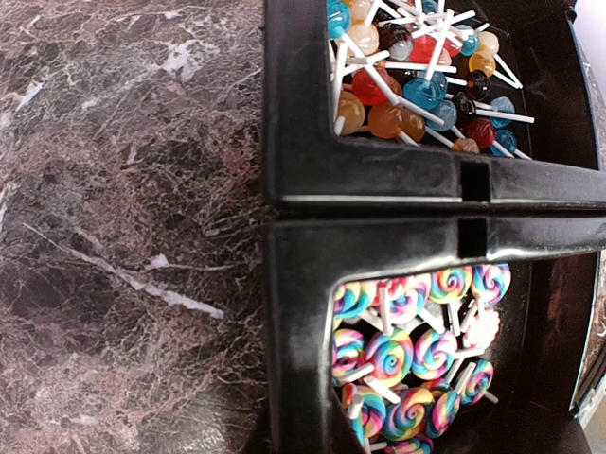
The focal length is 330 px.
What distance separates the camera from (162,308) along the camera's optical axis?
148mm

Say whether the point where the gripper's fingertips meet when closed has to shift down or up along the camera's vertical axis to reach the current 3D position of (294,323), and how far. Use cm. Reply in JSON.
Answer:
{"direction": "up", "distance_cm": 4.0}

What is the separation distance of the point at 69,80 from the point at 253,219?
0.132m

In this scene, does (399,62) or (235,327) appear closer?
(399,62)

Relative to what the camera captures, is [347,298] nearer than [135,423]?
Yes

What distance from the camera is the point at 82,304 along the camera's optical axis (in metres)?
0.135

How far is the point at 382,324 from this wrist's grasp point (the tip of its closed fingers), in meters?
0.044

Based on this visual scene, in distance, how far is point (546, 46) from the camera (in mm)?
124

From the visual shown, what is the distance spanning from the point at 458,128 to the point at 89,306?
19.4cm

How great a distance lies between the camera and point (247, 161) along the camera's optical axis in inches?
6.58

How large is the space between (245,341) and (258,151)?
10.0 cm

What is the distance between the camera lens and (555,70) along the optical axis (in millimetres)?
124

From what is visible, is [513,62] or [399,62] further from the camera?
[513,62]

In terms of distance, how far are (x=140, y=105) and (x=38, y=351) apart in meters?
0.141

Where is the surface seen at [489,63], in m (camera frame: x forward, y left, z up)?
(0.129, -0.098, 0.083)

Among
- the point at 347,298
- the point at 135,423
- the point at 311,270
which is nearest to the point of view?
the point at 311,270

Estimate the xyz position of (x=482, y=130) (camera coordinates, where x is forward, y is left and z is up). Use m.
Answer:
(0.127, -0.086, 0.045)

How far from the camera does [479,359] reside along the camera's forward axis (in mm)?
141

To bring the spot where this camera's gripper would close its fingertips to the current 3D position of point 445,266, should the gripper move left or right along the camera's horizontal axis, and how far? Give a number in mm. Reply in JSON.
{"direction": "right", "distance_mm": 24}

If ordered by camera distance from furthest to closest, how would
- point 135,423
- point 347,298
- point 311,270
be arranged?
point 135,423 → point 347,298 → point 311,270

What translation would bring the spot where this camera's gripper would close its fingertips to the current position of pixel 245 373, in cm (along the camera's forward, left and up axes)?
(6.6, 2.8, -2.2)

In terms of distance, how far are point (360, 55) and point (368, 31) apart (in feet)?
0.041

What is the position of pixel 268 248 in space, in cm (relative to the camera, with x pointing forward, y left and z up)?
(4.6, 0.4, -0.3)

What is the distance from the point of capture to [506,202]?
5.3 centimetres

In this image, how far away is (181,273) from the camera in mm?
152

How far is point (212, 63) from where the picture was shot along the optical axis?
16.4cm

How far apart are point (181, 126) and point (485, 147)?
150mm
